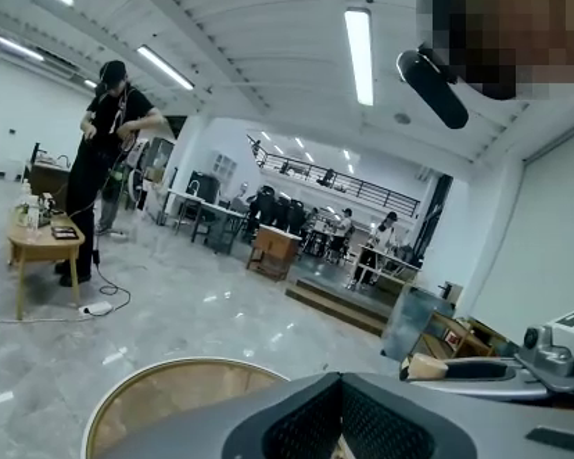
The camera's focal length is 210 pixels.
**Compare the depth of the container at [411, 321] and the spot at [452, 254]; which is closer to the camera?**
The container at [411, 321]

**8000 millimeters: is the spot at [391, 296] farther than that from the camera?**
No

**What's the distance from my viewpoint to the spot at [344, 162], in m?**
Approximately 4.574 meters

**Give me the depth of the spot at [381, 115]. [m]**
Approximately 2.675 meters

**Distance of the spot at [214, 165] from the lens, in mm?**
Approximately 5026 millimeters

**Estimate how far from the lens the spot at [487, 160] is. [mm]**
Approximately 1954 millimeters

